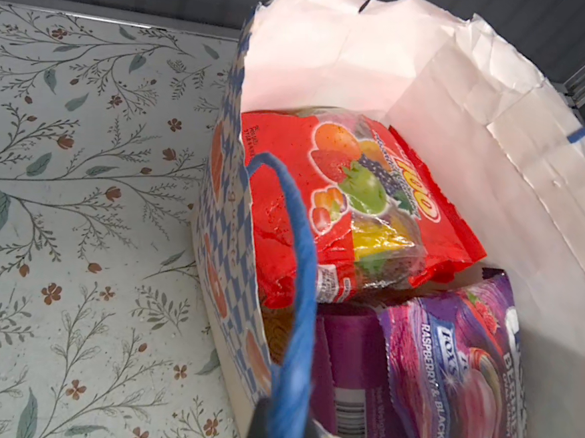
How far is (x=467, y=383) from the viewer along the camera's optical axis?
0.27 metres

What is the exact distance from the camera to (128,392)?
38.6 centimetres

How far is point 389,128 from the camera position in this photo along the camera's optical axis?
1.155ft

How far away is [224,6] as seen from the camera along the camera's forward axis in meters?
0.61

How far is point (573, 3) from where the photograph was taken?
2.300 ft

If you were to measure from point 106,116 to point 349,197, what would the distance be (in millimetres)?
329

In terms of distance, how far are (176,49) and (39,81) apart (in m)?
0.17

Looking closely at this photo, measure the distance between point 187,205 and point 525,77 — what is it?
33.1 centimetres

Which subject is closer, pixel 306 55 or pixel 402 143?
pixel 306 55

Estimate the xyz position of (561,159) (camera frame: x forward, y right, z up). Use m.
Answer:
(0.281, 0.166, 0.036)

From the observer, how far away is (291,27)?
0.26 m

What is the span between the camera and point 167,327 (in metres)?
0.42

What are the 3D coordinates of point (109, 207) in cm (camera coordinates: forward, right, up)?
(44.5, -18.3, 1.2)

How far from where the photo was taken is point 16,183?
422 mm

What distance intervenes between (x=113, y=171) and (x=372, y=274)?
0.31 meters

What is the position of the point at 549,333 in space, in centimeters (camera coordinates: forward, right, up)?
(30.3, 16.4, -6.7)

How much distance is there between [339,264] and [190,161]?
0.29m

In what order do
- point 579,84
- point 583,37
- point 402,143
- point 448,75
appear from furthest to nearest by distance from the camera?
1. point 579,84
2. point 583,37
3. point 402,143
4. point 448,75

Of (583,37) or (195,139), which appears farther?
(583,37)

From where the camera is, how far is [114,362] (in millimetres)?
392

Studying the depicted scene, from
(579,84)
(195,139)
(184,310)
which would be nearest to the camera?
(184,310)

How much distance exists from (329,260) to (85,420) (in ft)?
0.81

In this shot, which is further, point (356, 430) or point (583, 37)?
point (583, 37)
